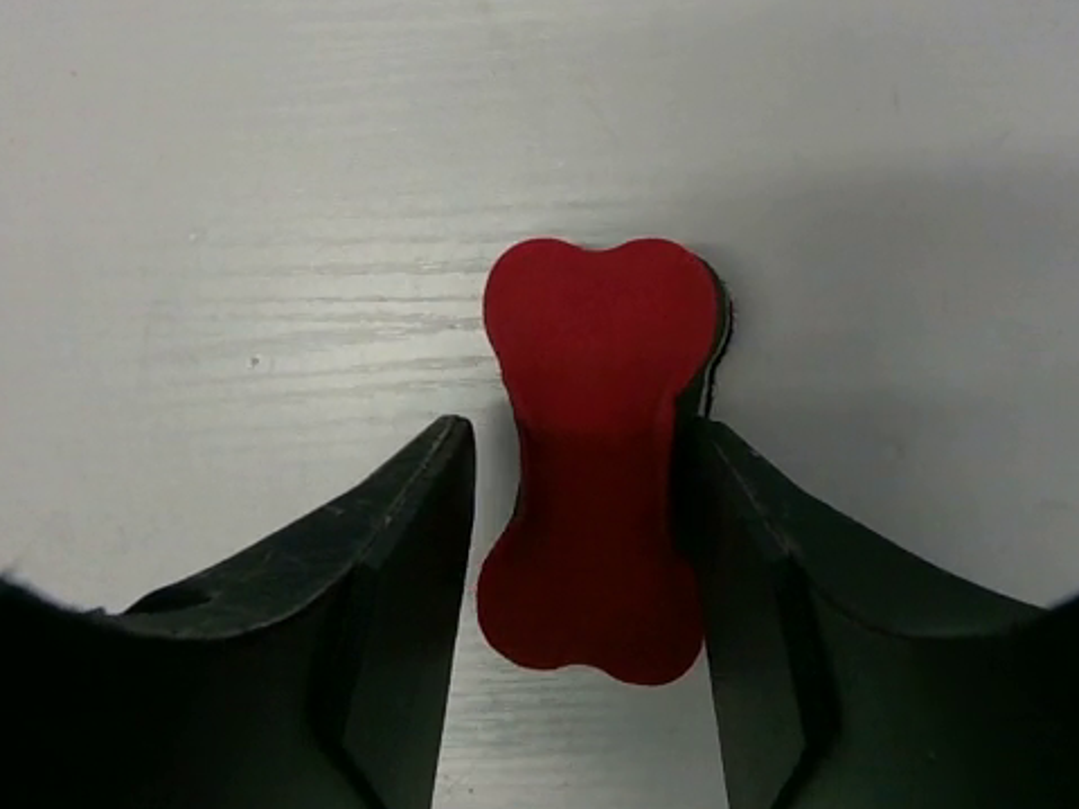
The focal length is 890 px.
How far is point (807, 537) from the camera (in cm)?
9.0
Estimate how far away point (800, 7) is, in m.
0.159
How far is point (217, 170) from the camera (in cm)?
17.1
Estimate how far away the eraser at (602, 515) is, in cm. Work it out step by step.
True size ≈ 6.9 cm
Opposite edges: (600, 669), (607, 248)
Apparent size = √((607 - 600)² + (669 - 248)²) = 421 px
Distance from the camera = focal length × true size / apparent size = 890 × 6.9 / 421 = 14.6 cm
